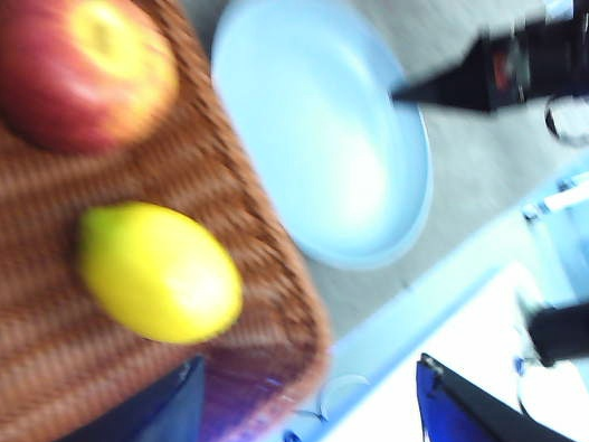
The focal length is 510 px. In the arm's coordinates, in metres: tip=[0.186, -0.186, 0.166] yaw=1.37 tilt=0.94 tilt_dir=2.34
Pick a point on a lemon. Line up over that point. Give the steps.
Lemon: at (154, 267)
Where the gripper would land: (311, 371)
Gap right in the picture ≈ -0.010 m
Gap up in the picture ≈ 0.058 m
Picture right, in the arm's axes = (cos(yaw), sin(yaw)) = (cos(1.37), sin(1.37)) = (0.199, 0.980)
Picture up, in the arm's axes = (-sin(yaw), cos(yaw)) = (-0.980, 0.199)
Move = gap right × picture right + gap up × picture up = -0.010 × (0.199, 0.980) + 0.058 × (-0.980, 0.199) = (-0.059, 0.002) m
Goal = tip + move = (0.186, -0.186) + (-0.059, 0.002) = (0.127, -0.184) m
Length of the move = √((-0.059)² + 0.002²) = 0.059 m
Already lined up (within 0.02 m)? 0.059 ≥ 0.02, so no
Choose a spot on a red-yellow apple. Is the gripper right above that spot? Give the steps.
Red-yellow apple: at (83, 77)
Where the gripper would land: (311, 371)
Gap right in the picture ≈ -0.054 m
Gap up in the picture ≈ 0.123 m
Picture right, in the arm's axes = (cos(yaw), sin(yaw)) = (cos(1.37), sin(1.37)) = (0.199, 0.980)
Picture up, in the arm's axes = (-sin(yaw), cos(yaw)) = (-0.980, 0.199)
Move = gap right × picture right + gap up × picture up = -0.054 × (0.199, 0.980) + 0.123 × (-0.980, 0.199) = (-0.131, -0.028) m
Goal = tip + move = (0.186, -0.186) + (-0.131, -0.028) = (0.055, -0.214) m
Length of the move = √((-0.131)² + (-0.028)²) = 0.134 m
Lined up (within 0.02 m)? 0.134 ≥ 0.02, so no
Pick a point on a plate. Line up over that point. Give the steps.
Plate: at (306, 75)
Where the gripper would land: (311, 371)
Gap right in the picture ≈ 0.114 m
Gap up in the picture ≈ 0.269 m
Picture right, in the arm's axes = (cos(yaw), sin(yaw)) = (cos(1.37), sin(1.37)) = (0.199, 0.980)
Picture up, in the arm's axes = (-sin(yaw), cos(yaw)) = (-0.980, 0.199)
Move = gap right × picture right + gap up × picture up = 0.114 × (0.199, 0.980) + 0.269 × (-0.980, 0.199) = (-0.241, 0.165) m
Goal = tip + move = (0.186, -0.186) + (-0.241, 0.165) = (-0.055, -0.021) m
Length of the move = √((-0.241)² + 0.165²) = 0.292 m
Already lined up (within 0.02 m)? 0.292 ≥ 0.02, so no
